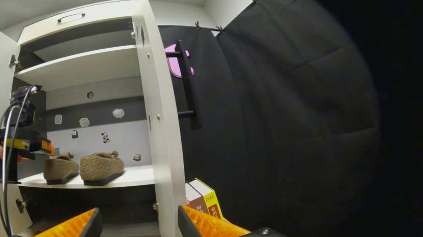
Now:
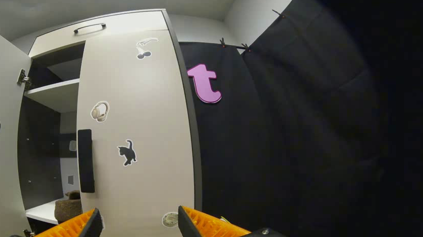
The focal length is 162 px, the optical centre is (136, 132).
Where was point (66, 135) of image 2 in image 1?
[52, 110]
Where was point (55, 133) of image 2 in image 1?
[42, 109]
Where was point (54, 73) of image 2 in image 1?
[39, 57]
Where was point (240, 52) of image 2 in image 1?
[214, 33]
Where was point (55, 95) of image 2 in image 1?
[40, 75]
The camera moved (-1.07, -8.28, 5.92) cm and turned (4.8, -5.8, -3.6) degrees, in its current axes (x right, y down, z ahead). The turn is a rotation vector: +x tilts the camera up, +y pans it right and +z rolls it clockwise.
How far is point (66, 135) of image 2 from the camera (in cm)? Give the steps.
Same point in image 1: (52, 110)
Lens distortion: too large to triangulate
Depth: about 73.7 cm
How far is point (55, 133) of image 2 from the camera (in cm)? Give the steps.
Same point in image 1: (42, 109)
Lens distortion: too large to triangulate
Depth: about 66.8 cm
